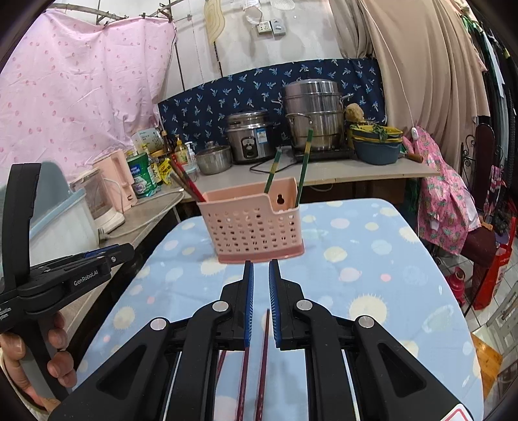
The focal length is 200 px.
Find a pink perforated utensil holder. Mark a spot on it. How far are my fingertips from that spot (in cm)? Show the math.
Where the fingertips would meet: at (262, 272), depth ≈ 12.9 cm
Pink perforated utensil holder: at (251, 224), depth ≈ 37.1 cm
Forward = object depth − fingertip depth = 37.1 − 12.9 = 24.2 cm
Right of the fingertips ≈ -1.8 cm
Down from the fingertips ≈ -2.4 cm
Straight-line distance = √(forward² + right² + down²) = √(24.2² + (-1.8)² + (-2.4)²) = 24.4 cm
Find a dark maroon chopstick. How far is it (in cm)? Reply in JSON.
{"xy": [267, 326], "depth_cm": 27.1}
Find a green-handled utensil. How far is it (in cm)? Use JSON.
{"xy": [299, 193], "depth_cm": 34.2}
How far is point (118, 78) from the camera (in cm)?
69.8
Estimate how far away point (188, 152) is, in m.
1.088
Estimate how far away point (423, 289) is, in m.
0.238
